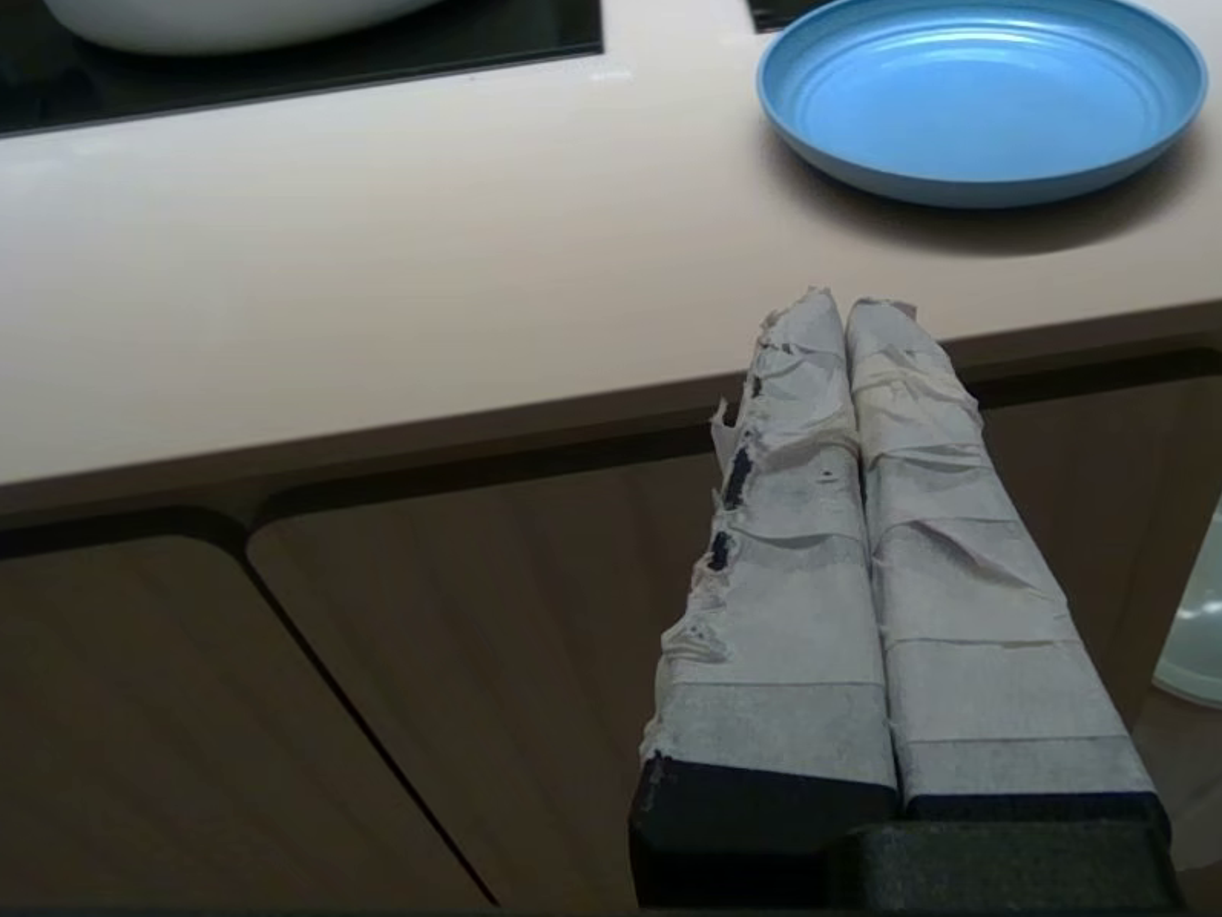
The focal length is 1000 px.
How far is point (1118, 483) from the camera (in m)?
0.420
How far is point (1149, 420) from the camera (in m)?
0.395
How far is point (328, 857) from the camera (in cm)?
55.6
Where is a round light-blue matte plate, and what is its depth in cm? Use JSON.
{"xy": [960, 91], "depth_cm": 47.2}
